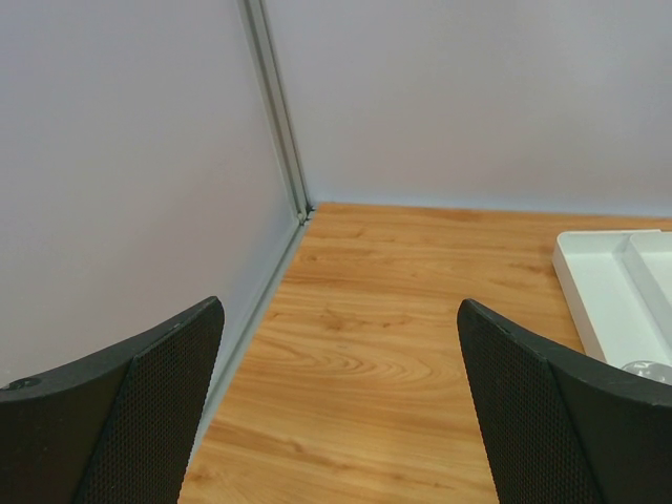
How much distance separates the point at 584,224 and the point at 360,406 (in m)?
0.46

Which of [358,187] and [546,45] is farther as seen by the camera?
[358,187]

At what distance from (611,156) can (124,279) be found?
2.217ft

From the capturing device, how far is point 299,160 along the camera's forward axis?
2.463 feet

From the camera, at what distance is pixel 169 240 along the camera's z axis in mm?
480

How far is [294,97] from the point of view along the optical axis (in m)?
0.67

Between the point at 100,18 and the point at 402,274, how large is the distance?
466mm

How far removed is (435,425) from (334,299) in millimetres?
226

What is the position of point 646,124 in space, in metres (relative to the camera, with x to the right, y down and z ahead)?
(0.423, -0.183, 0.565)

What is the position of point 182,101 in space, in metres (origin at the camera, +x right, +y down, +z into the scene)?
(-0.191, -0.182, 0.482)

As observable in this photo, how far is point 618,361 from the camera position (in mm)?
462

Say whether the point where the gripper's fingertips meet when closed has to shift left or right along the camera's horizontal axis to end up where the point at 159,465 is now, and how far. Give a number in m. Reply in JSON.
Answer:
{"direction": "left", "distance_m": 0.043}

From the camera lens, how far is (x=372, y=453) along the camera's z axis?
0.43 meters

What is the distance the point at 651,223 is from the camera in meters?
0.62

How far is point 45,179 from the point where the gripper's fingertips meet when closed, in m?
0.32

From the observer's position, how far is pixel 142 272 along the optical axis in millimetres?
443

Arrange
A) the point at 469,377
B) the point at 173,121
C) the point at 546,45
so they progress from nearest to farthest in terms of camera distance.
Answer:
1. the point at 469,377
2. the point at 173,121
3. the point at 546,45

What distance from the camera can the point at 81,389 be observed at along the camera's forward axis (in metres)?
0.07

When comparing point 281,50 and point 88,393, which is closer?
point 88,393

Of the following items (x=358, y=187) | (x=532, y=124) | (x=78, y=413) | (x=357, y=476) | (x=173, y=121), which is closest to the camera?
(x=78, y=413)

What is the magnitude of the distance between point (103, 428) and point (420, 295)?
52.7cm

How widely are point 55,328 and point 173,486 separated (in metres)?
0.32

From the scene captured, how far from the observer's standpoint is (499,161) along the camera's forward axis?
65.5 cm

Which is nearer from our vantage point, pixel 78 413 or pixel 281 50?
pixel 78 413

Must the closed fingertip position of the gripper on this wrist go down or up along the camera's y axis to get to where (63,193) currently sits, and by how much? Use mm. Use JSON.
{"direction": "up", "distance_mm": 74}

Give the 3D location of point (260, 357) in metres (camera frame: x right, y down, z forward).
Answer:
(-0.108, 0.134, 0.538)

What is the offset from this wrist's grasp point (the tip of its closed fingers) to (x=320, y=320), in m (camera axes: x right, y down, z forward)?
(-0.030, 0.071, 0.421)
